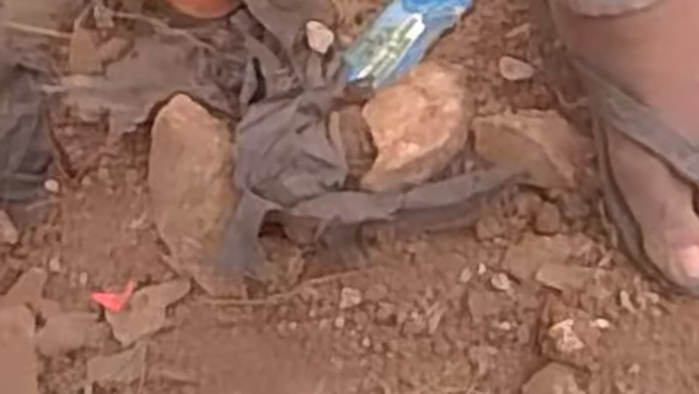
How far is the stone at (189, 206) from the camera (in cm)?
66.9
